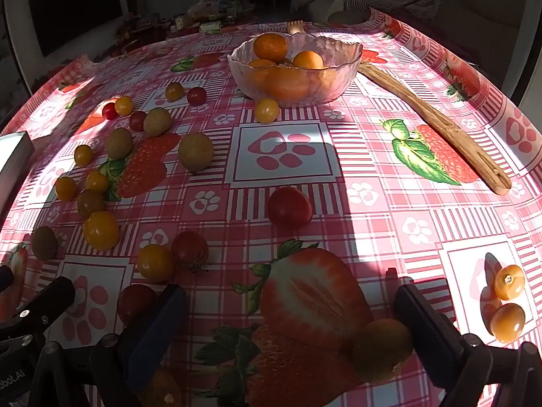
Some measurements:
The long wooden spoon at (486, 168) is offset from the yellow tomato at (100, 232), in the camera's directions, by 27.4cm to the right, 4.9cm up and 4.1cm forward.
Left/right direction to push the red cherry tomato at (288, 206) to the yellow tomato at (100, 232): left.
